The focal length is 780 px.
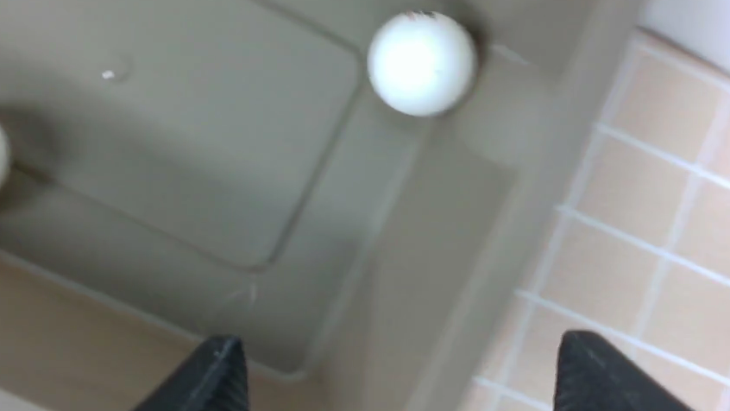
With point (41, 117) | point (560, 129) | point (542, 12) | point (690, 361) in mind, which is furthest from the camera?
point (690, 361)

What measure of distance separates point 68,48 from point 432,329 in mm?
180

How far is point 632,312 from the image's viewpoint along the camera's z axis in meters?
0.330

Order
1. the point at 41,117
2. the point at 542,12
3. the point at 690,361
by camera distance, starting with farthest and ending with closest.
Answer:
the point at 690,361, the point at 41,117, the point at 542,12

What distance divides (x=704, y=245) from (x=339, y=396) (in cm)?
17.6

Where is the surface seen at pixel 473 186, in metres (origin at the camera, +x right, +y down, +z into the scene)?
(0.036, -0.006, 0.259)

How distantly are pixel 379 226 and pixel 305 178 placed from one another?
0.035m

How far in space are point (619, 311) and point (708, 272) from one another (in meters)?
0.045

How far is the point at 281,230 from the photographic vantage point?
0.306 metres

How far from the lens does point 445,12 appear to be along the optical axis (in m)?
0.322

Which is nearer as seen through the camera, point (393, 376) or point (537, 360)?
point (393, 376)

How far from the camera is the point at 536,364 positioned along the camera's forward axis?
32.2 centimetres

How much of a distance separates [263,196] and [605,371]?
0.220m

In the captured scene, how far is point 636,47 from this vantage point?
0.338m

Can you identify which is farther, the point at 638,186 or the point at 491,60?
the point at 638,186

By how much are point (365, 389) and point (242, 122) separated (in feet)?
0.384

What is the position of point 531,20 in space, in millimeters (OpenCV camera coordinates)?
(59, -66, 277)

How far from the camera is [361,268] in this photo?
0.309 meters

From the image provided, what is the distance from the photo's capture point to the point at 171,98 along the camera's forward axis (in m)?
0.305

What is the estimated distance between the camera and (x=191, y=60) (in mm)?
307

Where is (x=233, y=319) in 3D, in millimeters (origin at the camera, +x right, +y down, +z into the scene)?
(-50, 43, 301)

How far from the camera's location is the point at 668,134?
1.109 feet

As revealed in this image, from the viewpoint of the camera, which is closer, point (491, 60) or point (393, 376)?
point (393, 376)
